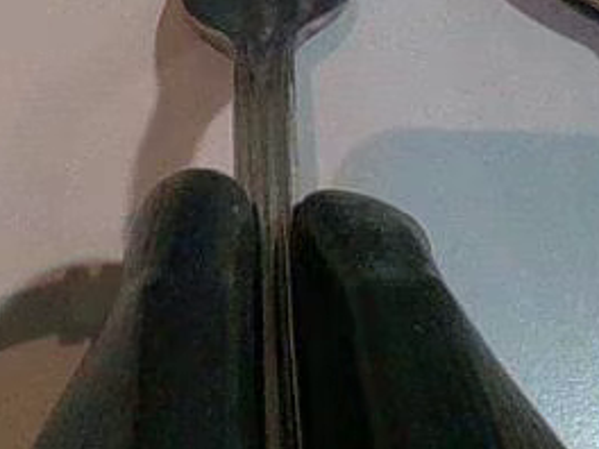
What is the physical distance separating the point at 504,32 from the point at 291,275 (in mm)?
60

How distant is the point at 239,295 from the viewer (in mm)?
80

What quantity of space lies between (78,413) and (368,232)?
1.27 inches

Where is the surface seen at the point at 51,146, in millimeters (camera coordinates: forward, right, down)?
(115, -32, -10)

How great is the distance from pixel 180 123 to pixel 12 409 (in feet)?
0.138

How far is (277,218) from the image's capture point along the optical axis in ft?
0.362

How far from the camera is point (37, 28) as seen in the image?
0.122m

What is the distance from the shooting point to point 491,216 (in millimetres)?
121

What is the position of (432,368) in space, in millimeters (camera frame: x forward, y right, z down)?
(70, 10, 10)

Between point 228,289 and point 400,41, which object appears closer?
point 228,289

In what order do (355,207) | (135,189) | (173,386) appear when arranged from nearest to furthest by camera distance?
(173,386) < (355,207) < (135,189)

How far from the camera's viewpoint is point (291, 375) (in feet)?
0.293

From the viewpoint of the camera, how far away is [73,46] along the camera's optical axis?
4.78 inches

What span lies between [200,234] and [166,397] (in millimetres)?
24

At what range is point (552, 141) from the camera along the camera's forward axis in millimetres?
129

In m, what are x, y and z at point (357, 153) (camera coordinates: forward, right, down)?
(0.122, 0.007, -0.009)

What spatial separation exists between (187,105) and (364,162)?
0.024 m

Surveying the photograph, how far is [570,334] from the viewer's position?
11.5 centimetres

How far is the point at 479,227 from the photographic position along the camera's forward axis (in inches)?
4.73

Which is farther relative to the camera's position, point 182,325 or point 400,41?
point 400,41

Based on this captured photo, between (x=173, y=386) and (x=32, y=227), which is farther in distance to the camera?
(x=32, y=227)

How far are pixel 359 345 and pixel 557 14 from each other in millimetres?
85

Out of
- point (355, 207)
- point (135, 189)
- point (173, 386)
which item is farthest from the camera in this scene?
point (135, 189)
